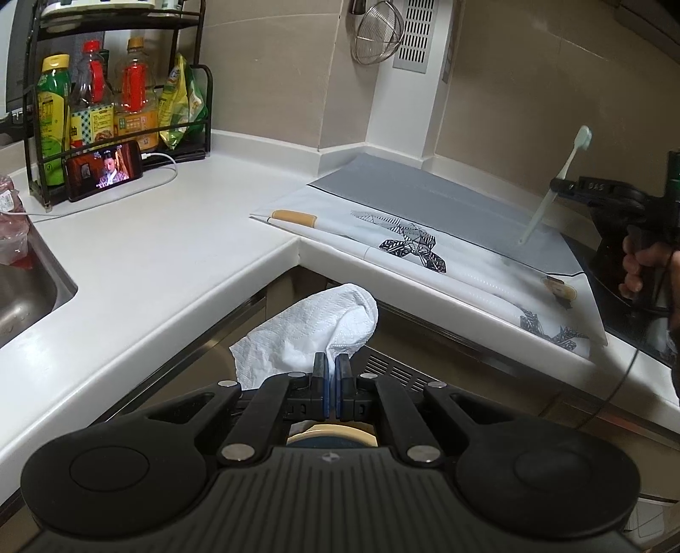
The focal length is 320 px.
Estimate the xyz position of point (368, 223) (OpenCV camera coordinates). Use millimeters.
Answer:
(47, -78, 410)

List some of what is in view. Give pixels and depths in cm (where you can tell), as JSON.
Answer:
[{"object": "cigarette butt", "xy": [295, 218], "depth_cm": 39.9}, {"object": "small round brown scrap", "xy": [560, 289], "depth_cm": 38.4}, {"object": "mat", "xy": [425, 199], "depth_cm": 57.5}, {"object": "phone", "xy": [104, 169], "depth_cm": 44.4}, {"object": "toothbrush", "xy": [543, 207]}, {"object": "strainer", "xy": [378, 41], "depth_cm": 50.7}]

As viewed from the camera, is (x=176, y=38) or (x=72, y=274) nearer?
(x=72, y=274)

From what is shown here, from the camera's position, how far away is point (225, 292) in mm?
302

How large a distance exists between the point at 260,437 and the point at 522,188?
90.3 cm

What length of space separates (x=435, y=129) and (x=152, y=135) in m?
0.685

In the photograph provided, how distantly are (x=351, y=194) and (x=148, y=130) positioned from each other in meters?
0.429

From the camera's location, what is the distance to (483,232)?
499 millimetres

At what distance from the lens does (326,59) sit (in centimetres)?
47.6

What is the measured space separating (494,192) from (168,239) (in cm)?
78.9

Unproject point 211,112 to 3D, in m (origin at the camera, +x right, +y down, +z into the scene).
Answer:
(-0.291, -0.409, 0.641)

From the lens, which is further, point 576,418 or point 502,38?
point 502,38

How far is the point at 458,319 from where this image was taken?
33.1cm

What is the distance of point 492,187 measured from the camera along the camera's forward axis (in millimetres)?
758

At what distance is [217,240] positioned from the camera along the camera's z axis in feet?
1.188

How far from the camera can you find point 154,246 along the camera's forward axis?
33.2 centimetres

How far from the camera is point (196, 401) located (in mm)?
80

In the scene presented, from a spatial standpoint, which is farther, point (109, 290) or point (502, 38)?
point (502, 38)
